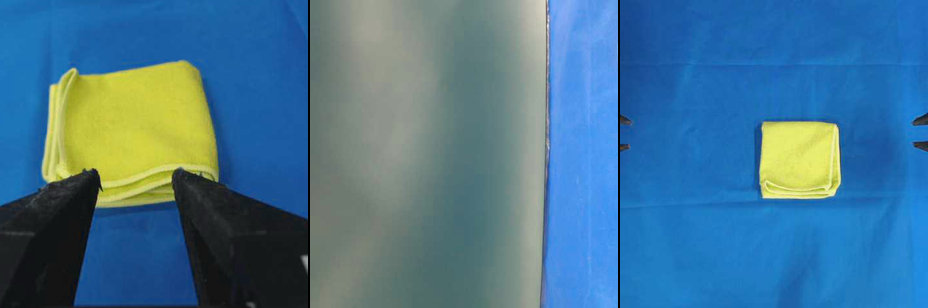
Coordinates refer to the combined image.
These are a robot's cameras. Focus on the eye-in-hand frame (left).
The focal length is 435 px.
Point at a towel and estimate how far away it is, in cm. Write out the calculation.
Position in the image: (133, 125)
Edge pixels: (45, 141), (213, 129)
Size in the image = √((213 − 45)² + (141 − 129)²) = 168 px
Actual size ≈ 15.0 cm
Distance from the camera = focal length × actual size / size in the image = 435 × 15.0 / 168 = 38.8 cm
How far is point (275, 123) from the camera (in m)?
0.394
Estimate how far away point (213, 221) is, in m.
0.108
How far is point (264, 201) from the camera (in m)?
0.343
